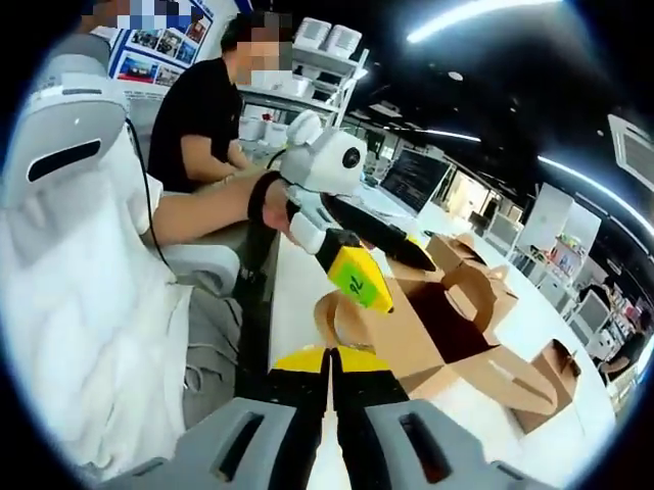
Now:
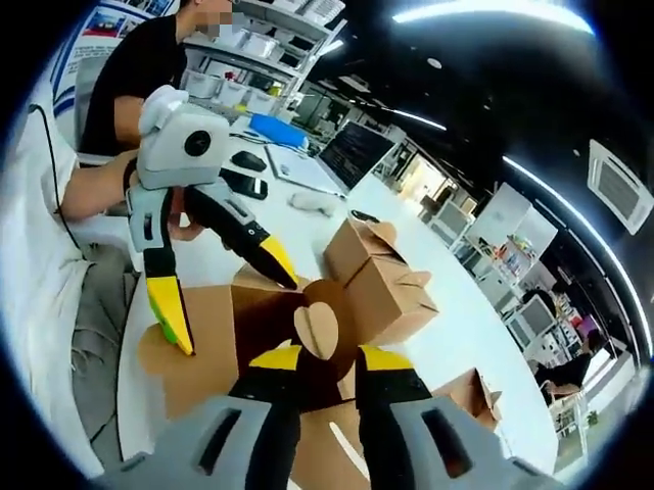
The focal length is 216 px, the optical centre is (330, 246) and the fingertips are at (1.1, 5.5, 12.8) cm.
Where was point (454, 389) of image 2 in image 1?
[545, 350]
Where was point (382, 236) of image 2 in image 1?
[467, 243]
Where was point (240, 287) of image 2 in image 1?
[397, 279]
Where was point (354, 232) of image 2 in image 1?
[443, 243]
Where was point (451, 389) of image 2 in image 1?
[542, 352]
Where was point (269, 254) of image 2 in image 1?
[415, 246]
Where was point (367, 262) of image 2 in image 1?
[461, 265]
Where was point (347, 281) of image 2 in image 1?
[446, 284]
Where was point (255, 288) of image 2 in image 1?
[406, 279]
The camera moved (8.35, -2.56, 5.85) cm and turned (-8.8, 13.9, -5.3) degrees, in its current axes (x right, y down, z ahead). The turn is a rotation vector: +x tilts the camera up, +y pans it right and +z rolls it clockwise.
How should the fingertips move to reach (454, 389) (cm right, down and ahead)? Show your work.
In image 1: (545, 350)
Lens distortion: too large to triangulate
Depth by eye ~ 16.4 cm
Right of the camera ~ 13.2 cm
Down from the camera ~ 15.3 cm
From the fingertips = (right, down, depth) - fingertips = (13.2, 15.3, 16.4) - (1.1, 5.5, 12.8) = (12.1, 9.8, 3.6) cm
Between the fingers? no
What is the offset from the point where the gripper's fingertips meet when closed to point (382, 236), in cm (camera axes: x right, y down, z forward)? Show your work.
In image 1: (467, 243)
Lens distortion: too large to triangulate
Depth by eye ~ 32.5 cm
Right of the camera ~ 8.0 cm
Down from the camera ~ -1.5 cm
From the fingertips = (right, down, depth) - fingertips = (8.0, -1.5, 32.5) - (1.1, 5.5, 12.8) = (6.9, -7.0, 19.7) cm
Between the fingers? no
